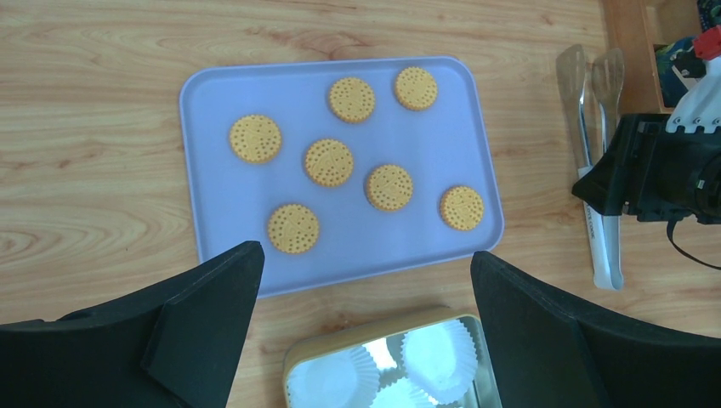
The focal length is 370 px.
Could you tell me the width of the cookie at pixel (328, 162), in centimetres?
4.8
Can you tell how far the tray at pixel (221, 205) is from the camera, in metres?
0.343
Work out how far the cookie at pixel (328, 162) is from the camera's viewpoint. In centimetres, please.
36.4
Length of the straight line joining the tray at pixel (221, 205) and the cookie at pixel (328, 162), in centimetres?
10.9
